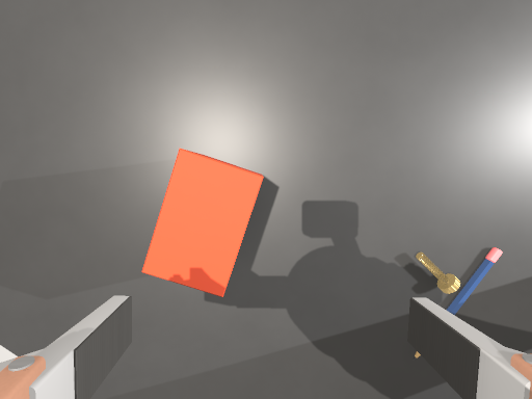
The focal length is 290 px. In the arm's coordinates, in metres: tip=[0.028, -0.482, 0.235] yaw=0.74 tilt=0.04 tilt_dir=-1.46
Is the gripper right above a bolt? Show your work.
Bolt: at (443, 281)
Spot straight below the gripper: (264, 229)
Error right in the image: about 0.175 m
Error up in the image: about -0.043 m
Image right, in the arm's axes = (cos(yaw), sin(yaw)) = (cos(0.74), sin(0.74)) = (0.738, 0.674)
Image up, in the arm's axes = (-sin(yaw), cos(yaw)) = (-0.674, 0.738)
Move = error right * image right + error up * image up = 0.175 * (0.738, 0.674) + (-0.043) * (-0.674, 0.738) = (0.158, 0.086) m
Target = tip + move = (0.028, -0.482) + (0.158, 0.086) = (0.186, -0.396) m
Distance to move = sqrt(0.158^2 + 0.086^2) = 0.180 m
Lined up (within 0.02 m)? 0.180 >= 0.02, so no
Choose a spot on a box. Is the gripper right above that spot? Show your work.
Box: at (202, 222)
Spot straight below the gripper: (264, 229)
Error right in the image: about -0.043 m
Error up in the image: about 0.023 m
Image right, in the arm's axes = (cos(yaw), sin(yaw)) = (cos(0.74), sin(0.74)) = (0.738, 0.674)
Image up, in the arm's axes = (-sin(yaw), cos(yaw)) = (-0.674, 0.738)
Move = error right * image right + error up * image up = -0.043 * (0.738, 0.674) + 0.023 * (-0.674, 0.738) = (-0.047, -0.012) m
Target = tip + move = (0.028, -0.482) + (-0.047, -0.012) = (-0.019, -0.494) m
Distance to move = sqrt((-0.047)^2 + (-0.012)^2) = 0.049 m
Lined up (within 0.02 m)? 0.049 >= 0.02, so no
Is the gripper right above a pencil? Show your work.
Pencil: at (472, 283)
Spot straight below the gripper: (264, 229)
Error right in the image: about 0.208 m
Error up in the image: about -0.046 m
Image right, in the arm's axes = (cos(yaw), sin(yaw)) = (cos(0.74), sin(0.74)) = (0.738, 0.674)
Image up, in the arm's axes = (-sin(yaw), cos(yaw)) = (-0.674, 0.738)
Move = error right * image right + error up * image up = 0.208 * (0.738, 0.674) + (-0.046) * (-0.674, 0.738) = (0.185, 0.106) m
Target = tip + move = (0.028, -0.482) + (0.185, 0.106) = (0.213, -0.376) m
Distance to move = sqrt(0.185^2 + 0.106^2) = 0.213 m
Lined up (within 0.02 m)? 0.213 >= 0.02, so no
